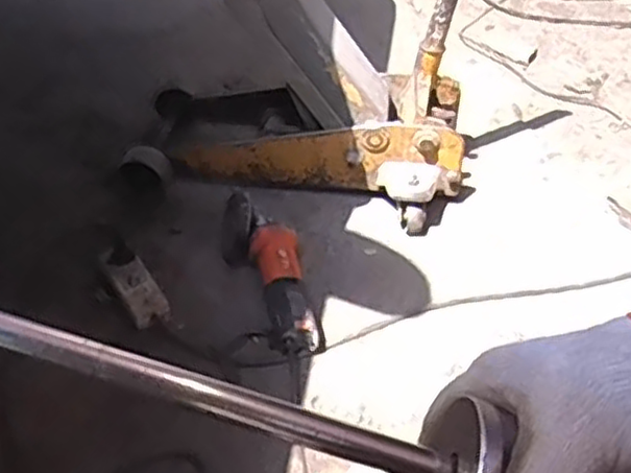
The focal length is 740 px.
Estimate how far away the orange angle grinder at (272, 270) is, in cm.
105.9
